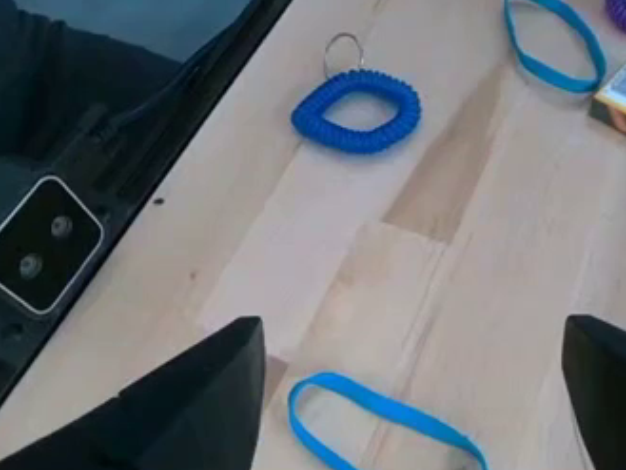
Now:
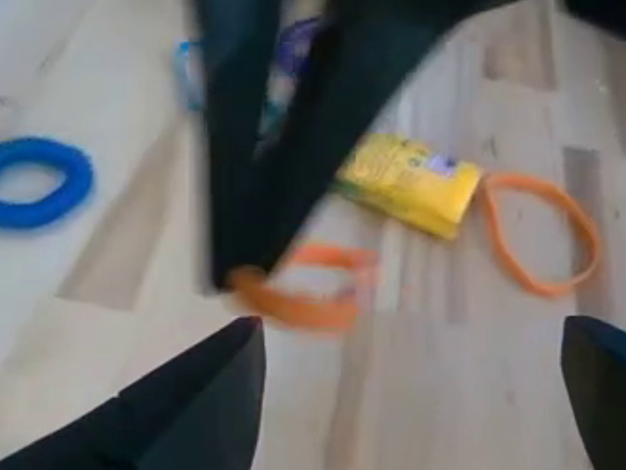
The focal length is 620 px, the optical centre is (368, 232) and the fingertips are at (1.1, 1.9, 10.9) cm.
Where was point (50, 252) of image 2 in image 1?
[379, 178]
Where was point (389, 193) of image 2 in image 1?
out of view
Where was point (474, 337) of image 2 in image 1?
out of view
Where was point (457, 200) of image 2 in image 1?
out of view
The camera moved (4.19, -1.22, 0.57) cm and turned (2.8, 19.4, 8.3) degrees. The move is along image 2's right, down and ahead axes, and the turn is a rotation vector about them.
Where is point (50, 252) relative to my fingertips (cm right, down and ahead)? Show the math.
Same point in image 1: (379, 178)
Lens distortion: small
Without the rotation = (379, 178) rotated by (-2.8, -19.4, -8.3) degrees = (157, 221)
Shift in x = 157 - 50 = 107 px
Pixels from centre = 157 - 368 = -211 px
Depth = (focal length · move right - pixels from centre · move ahead) / shift = (620 · 4.19 - (-211) · 0.57) / 107 = (2597.8 - (-120.27)) / 107 = 2718.07 / 107 = 25.4 cm
Right of the camera ≈ -13.2 cm
Down from the camera ≈ 0.8 cm
Offset = (right, down, depth) - fingertips = (-13.2, 0.8, 25.4) - (1.1, 1.9, 10.9) = (-14.3, -1.1, 14.5) cm
Would the fingertips close on that exact spot? no
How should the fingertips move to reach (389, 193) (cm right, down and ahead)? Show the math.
Same point in image 1: out of view, so can't triangulate
Estimated depth ≈ 27.6 cm
Right of the camera = (x - centre x) · depth / focal length = (389 - 368) · 27.6 / 620 = 0.9 cm
Down from the camera = (y - centre y) · depth / focal length = (193 - 232) · 27.6 / 620 = -1.7 cm
Offset = (right, down, depth) - fingertips = (0.9, -1.7, 27.6) - (1.1, 1.9, 10.9) = (-0.2, -3.6, 16.7) cm
Would the fingertips close on that exact spot? no
